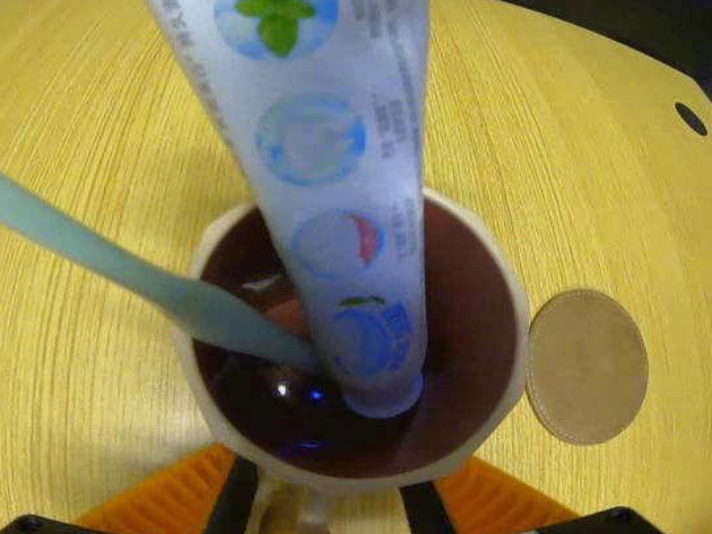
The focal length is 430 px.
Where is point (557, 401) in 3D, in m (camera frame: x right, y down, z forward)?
(0.117, 0.087, 0.212)

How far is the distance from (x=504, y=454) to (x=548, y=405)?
41mm

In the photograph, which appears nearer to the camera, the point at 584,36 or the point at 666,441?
the point at 666,441

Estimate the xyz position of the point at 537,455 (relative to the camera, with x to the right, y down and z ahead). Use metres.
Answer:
(0.103, 0.118, 0.198)

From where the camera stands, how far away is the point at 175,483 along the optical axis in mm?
101

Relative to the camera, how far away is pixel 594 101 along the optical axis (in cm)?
33.9

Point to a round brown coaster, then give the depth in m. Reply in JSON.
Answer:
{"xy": [588, 367], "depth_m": 0.224}

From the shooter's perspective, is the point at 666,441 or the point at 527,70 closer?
the point at 666,441

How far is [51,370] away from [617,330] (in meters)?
0.337

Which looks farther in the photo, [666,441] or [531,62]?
[531,62]

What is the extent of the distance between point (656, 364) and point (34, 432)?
385mm

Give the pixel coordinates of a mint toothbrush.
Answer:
(20, 209)

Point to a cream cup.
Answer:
(211,407)

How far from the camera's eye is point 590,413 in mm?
213

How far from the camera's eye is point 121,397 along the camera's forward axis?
173mm

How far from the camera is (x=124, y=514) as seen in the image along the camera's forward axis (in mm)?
78

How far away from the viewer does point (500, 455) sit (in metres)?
0.195

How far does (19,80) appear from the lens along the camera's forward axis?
235 millimetres

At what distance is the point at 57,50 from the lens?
0.836ft

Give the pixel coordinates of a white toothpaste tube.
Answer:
(316, 104)
